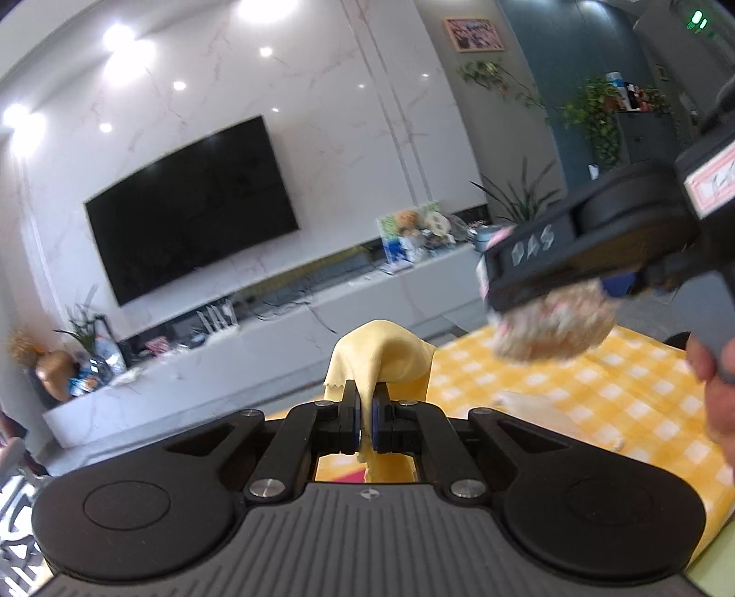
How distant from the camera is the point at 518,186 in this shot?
78.46 inches

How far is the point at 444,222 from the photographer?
6.097 ft

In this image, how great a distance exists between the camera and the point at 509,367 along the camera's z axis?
49.5cm

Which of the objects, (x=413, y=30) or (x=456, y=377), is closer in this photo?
(x=456, y=377)

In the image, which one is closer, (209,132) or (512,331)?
(512,331)

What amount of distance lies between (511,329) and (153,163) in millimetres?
1887

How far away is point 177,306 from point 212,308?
0.220 m

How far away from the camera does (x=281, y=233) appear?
5.476ft

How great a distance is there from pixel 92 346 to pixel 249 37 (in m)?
1.984

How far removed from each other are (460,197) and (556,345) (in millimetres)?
1922

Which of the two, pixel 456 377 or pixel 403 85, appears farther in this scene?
pixel 403 85

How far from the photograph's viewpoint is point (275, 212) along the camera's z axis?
5.366 feet

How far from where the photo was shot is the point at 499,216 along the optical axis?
78.95 inches

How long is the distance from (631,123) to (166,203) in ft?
10.219

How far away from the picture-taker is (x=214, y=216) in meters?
1.568

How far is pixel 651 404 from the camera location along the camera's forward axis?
0.966ft

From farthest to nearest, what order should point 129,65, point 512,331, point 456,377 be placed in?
point 129,65 → point 456,377 → point 512,331

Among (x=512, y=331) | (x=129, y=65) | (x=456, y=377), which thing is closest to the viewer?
(x=512, y=331)

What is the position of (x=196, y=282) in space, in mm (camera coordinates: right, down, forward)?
(-940, -140, 1705)

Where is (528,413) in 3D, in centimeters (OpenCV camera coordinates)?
(16.6, 11.0, 32.2)

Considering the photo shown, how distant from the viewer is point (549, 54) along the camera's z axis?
5.814ft

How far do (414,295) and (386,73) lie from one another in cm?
129.9

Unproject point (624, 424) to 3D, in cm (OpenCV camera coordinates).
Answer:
(28.7, 13.1, 29.4)
